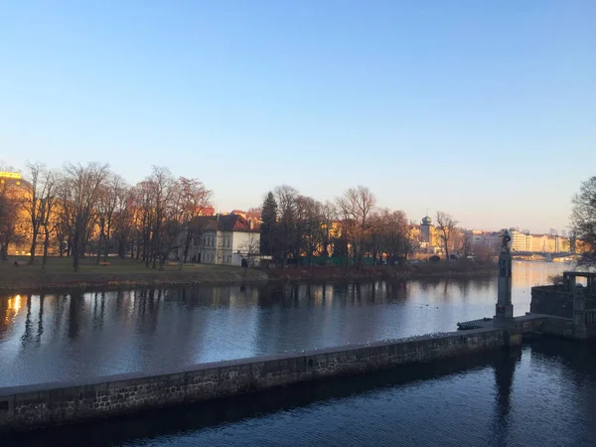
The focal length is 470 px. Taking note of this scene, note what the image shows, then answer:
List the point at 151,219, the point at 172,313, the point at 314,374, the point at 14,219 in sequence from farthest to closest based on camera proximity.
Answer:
the point at 151,219 → the point at 14,219 → the point at 172,313 → the point at 314,374

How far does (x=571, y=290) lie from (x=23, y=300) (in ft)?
165

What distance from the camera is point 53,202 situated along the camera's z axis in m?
61.9

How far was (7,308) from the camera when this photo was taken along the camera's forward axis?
3906 centimetres

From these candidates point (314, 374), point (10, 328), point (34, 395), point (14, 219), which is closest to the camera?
point (34, 395)

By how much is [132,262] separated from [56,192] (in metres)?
17.9

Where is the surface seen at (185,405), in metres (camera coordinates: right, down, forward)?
(-4.53, 7.33, 18.92)

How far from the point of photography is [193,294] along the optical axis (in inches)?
2110

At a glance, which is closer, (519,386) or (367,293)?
(519,386)

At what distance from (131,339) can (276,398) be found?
1380 cm

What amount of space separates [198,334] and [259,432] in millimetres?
16700

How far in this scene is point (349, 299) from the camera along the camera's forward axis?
5647 cm

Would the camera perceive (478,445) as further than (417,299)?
No

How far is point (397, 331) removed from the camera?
123ft

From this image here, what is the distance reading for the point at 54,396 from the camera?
53.2ft

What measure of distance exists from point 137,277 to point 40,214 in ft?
49.0

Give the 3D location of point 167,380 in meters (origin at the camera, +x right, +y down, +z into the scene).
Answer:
(-5.16, 6.22, 18.59)

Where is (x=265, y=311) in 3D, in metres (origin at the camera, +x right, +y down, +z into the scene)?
(-3.05, 8.30, 44.47)

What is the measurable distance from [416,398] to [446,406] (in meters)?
1.43

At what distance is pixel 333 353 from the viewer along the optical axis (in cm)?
2370

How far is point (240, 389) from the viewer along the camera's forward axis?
67.5ft

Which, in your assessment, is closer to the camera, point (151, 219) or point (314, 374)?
point (314, 374)

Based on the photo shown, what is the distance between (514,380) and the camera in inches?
1010
